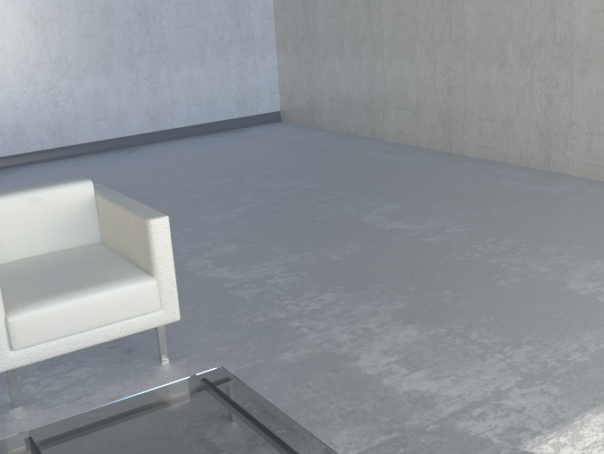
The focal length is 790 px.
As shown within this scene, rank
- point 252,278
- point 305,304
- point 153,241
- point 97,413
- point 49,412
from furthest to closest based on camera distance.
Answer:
1. point 252,278
2. point 305,304
3. point 153,241
4. point 49,412
5. point 97,413

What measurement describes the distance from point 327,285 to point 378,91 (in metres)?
3.72

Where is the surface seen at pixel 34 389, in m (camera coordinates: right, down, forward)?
(-1.03, 0.63, 2.99)

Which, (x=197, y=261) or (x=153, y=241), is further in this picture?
(x=197, y=261)

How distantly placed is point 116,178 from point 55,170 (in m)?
0.83

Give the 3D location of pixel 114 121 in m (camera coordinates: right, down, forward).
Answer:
(-1.83, -1.03, 7.70)

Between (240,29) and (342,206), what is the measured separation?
3.67 metres

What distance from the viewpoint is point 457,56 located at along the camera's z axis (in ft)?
20.8

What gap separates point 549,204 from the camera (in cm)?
498

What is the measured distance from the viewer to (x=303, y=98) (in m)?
8.28

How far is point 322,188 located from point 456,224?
1.31 metres

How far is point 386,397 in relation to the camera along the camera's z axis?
2794mm

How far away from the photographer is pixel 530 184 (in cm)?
546

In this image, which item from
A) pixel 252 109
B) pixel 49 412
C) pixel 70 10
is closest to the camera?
pixel 49 412

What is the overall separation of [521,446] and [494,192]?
306cm

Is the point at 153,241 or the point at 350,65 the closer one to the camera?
the point at 153,241

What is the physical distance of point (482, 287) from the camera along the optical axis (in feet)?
12.2

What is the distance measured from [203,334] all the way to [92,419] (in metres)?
1.05

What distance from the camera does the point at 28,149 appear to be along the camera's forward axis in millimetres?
7290

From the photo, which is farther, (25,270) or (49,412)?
(25,270)

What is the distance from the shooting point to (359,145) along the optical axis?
716cm

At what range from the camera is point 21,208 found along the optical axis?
10.8ft

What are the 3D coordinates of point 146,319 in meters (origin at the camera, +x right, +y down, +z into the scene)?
(-0.61, 0.36, 3.07)
